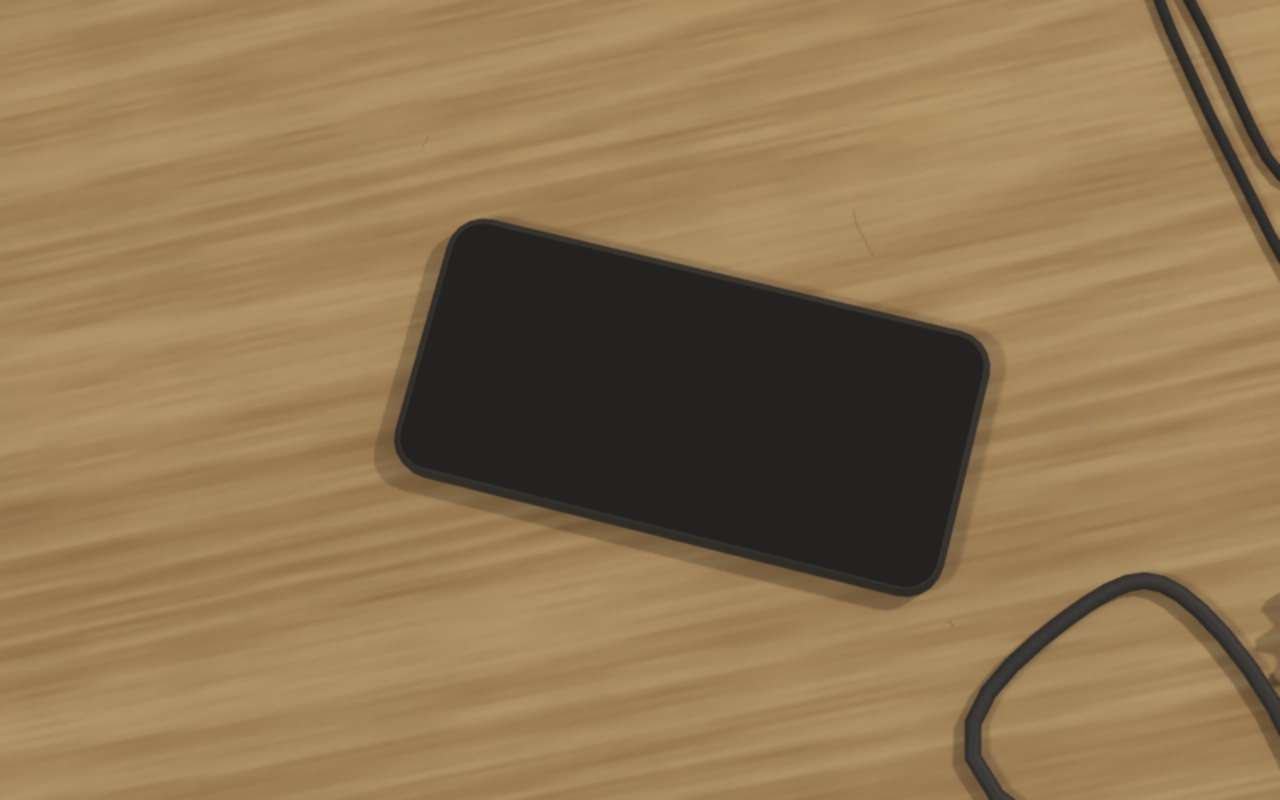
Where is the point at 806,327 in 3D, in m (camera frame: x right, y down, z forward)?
(0.046, -0.020, 0.667)

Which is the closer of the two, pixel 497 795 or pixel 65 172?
pixel 497 795

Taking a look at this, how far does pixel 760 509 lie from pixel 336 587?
0.121 metres

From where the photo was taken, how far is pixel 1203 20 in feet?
2.237

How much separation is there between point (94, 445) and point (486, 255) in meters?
0.124

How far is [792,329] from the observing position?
667 millimetres

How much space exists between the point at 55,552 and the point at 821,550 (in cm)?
21.6

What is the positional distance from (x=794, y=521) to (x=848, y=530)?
15 mm

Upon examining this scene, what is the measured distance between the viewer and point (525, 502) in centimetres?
66.8

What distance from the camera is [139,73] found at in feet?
2.305

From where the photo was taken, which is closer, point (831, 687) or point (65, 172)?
point (831, 687)

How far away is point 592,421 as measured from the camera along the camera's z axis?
0.666 meters

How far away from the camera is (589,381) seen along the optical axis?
2.192 ft

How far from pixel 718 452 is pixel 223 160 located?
0.169 metres

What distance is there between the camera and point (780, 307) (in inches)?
26.33

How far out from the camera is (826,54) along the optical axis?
0.690 metres

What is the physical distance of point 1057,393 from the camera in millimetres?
668

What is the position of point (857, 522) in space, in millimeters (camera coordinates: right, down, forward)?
(60, 34, 656)

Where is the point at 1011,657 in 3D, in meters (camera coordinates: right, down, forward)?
(0.101, 0.070, 0.650)

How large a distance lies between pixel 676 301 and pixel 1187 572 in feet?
0.522
